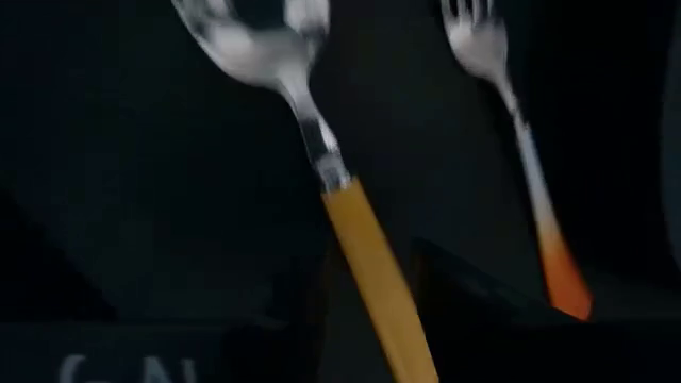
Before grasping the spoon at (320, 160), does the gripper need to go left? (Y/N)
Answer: Y
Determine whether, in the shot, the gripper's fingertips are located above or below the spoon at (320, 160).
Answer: below
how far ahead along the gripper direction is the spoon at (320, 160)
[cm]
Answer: 2.1 centimetres
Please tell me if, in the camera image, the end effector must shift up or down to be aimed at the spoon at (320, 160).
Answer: up
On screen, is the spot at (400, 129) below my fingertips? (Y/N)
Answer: N
